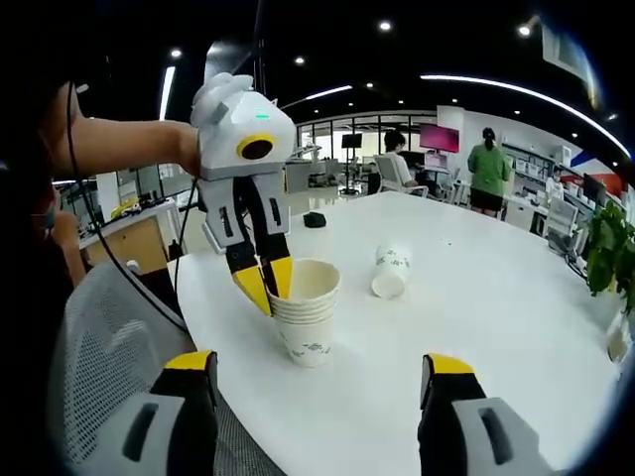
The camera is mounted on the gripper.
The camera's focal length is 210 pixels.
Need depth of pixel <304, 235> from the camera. 57.9 centimeters
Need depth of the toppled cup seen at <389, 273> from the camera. 30.8 centimeters
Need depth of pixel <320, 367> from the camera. 22.2 centimeters
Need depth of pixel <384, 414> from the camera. 16.1 centimeters
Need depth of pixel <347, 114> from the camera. 489.1 centimeters
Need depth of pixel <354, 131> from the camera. 495.8 centimeters
